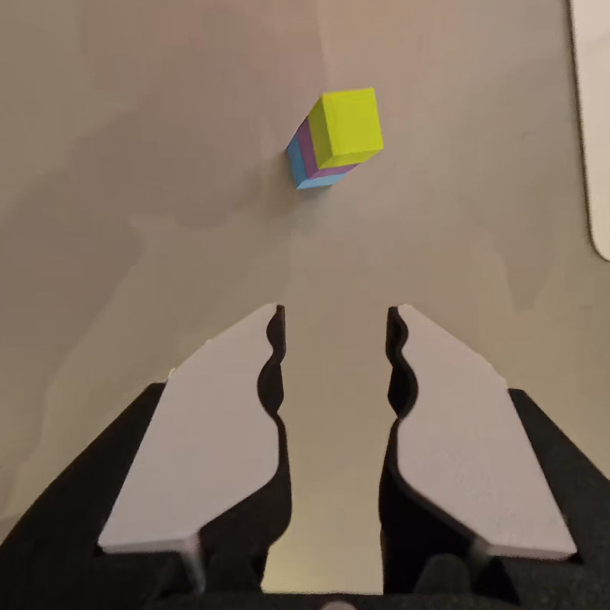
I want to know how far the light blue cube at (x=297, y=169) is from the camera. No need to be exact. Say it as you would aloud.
twenty-five centimetres
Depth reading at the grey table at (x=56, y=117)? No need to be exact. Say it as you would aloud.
twenty-four centimetres
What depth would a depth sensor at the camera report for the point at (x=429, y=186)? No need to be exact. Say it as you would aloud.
twenty-nine centimetres
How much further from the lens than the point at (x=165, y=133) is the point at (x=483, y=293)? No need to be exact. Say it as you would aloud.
five centimetres
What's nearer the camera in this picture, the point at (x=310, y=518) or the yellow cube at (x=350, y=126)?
the yellow cube at (x=350, y=126)
